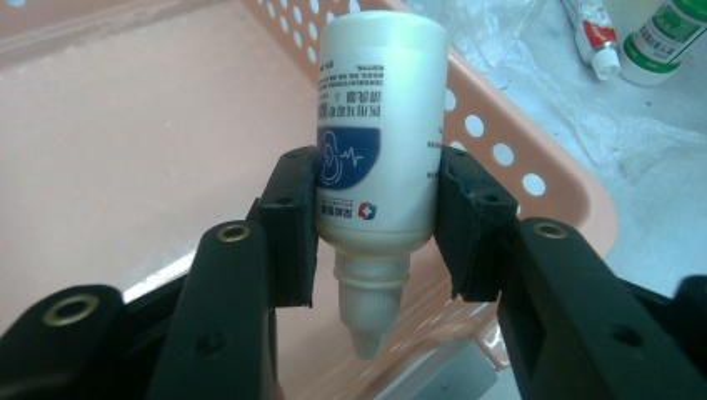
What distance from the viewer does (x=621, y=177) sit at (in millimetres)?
218

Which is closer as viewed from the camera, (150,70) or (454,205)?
(454,205)

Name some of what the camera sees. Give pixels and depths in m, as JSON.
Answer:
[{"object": "small white dropper bottle", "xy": [379, 125], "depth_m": 0.085}]

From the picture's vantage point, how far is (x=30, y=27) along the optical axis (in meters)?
0.21

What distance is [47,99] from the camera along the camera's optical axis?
0.658 ft

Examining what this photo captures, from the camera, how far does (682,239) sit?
0.20 metres

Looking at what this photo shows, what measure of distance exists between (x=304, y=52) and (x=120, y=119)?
109mm

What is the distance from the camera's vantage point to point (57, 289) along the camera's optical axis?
0.16 metres

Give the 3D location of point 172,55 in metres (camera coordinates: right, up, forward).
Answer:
(-0.113, 0.090, 0.223)

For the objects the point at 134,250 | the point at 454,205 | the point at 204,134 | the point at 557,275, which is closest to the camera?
the point at 557,275

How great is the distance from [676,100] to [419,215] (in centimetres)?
27.4

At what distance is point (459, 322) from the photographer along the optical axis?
101 millimetres

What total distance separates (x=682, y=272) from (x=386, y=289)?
198 mm

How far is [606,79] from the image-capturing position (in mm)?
252

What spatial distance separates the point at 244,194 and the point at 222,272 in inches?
5.08

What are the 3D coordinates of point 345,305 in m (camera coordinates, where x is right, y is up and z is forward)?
(-0.002, -0.028, 0.095)

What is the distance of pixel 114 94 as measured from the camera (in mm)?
207

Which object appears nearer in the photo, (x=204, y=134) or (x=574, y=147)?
(x=204, y=134)
